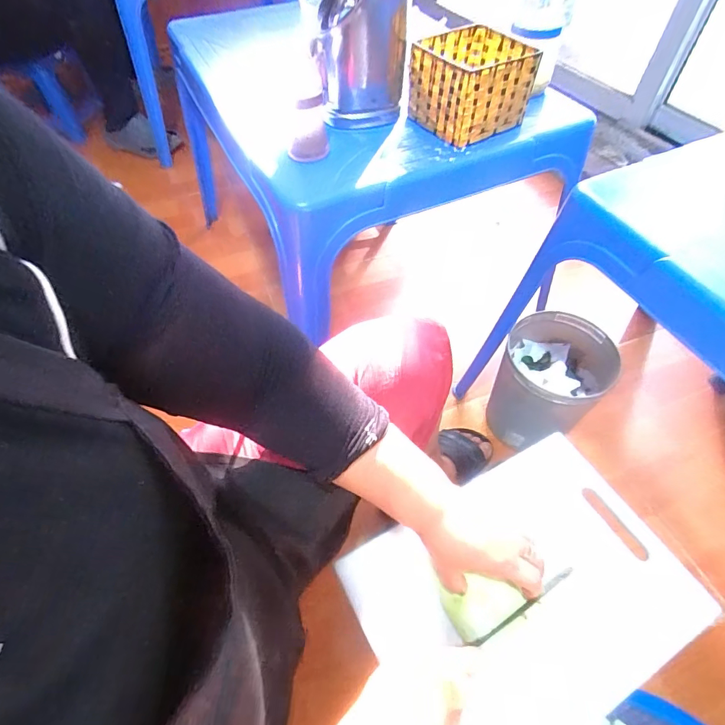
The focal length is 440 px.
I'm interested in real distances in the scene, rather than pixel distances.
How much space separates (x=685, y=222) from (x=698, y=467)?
49.6 cm

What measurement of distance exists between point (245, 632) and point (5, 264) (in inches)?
11.26

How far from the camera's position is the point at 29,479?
15.3 centimetres

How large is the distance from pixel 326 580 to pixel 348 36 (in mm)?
826

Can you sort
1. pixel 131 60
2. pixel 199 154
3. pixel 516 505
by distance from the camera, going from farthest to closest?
1. pixel 131 60
2. pixel 199 154
3. pixel 516 505

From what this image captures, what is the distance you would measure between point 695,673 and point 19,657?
868mm

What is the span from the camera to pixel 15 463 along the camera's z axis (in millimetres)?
151

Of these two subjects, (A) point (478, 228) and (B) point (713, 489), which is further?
(A) point (478, 228)

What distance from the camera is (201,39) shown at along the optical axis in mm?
1154

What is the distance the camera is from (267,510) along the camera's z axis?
1.339 ft

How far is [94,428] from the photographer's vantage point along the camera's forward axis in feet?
0.603

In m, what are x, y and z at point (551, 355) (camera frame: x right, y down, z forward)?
(0.348, -0.014, 0.809)

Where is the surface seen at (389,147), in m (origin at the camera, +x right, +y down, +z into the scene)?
(0.037, -0.291, 0.595)

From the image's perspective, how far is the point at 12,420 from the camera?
0.498 ft

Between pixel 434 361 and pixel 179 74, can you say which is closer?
pixel 434 361

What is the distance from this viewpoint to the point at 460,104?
0.558m

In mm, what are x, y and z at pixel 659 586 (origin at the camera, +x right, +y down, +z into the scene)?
(329, 248, 487)

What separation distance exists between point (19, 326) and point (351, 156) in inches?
20.07

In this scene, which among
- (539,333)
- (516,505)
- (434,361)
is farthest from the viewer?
(539,333)

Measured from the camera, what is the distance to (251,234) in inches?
50.19

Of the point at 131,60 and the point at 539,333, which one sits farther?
the point at 131,60

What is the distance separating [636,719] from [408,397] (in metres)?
0.513

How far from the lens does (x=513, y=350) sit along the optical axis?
0.826 m
